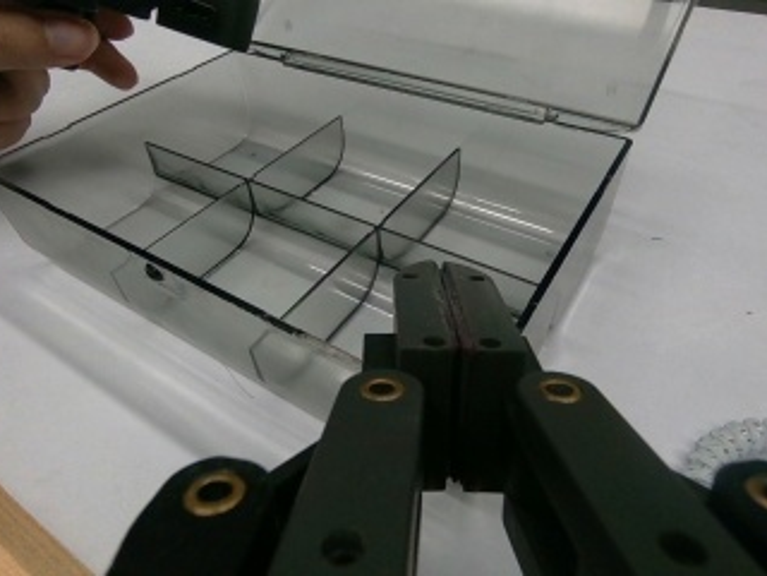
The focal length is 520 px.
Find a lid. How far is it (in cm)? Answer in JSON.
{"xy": [559, 61], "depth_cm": 18.0}
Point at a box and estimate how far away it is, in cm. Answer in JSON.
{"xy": [375, 147], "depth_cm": 23.3}
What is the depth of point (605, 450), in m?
0.059
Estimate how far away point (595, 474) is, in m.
0.055
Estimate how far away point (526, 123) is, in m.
0.184
